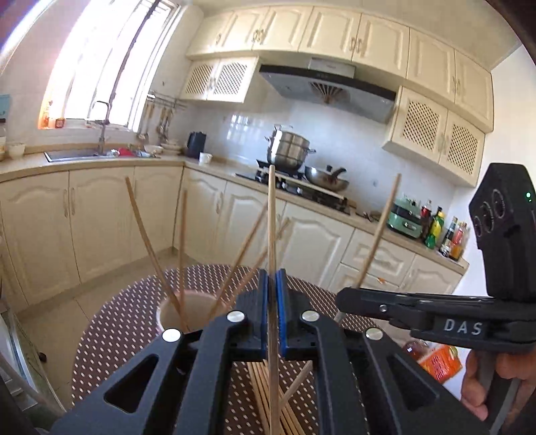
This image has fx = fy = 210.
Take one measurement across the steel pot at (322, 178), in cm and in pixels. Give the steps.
Physical size ≈ 28.7 cm
Edge pixels: (304, 174), (348, 181)
Apparent size = √((348 - 304)² + (181 - 174)²) = 45 px
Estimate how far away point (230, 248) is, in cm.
135.3
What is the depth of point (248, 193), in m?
1.226
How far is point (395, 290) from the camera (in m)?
1.029
